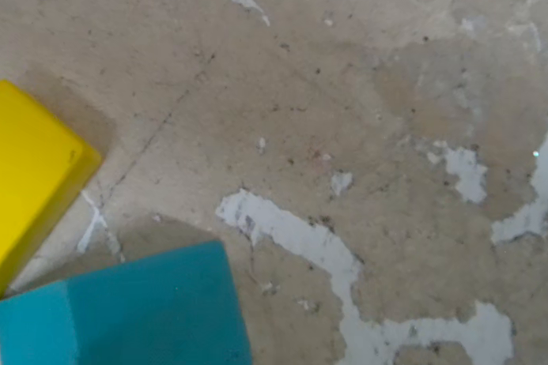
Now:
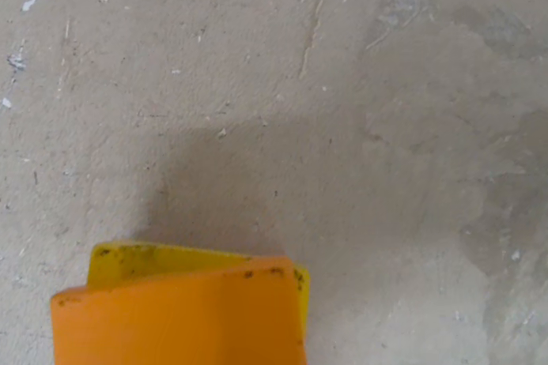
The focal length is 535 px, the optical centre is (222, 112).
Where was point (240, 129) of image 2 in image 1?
out of view
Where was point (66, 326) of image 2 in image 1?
out of view
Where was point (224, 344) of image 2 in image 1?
out of view
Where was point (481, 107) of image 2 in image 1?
out of view
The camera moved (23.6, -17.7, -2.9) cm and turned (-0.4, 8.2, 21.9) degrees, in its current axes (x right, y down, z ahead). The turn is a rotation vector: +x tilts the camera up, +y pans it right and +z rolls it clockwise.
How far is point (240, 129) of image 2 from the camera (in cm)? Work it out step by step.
In image 1: out of view, so can't triangulate
Depth ≈ 19.0 cm
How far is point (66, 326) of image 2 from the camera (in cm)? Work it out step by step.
In image 1: out of view, so can't triangulate
Depth ≈ 12.5 cm
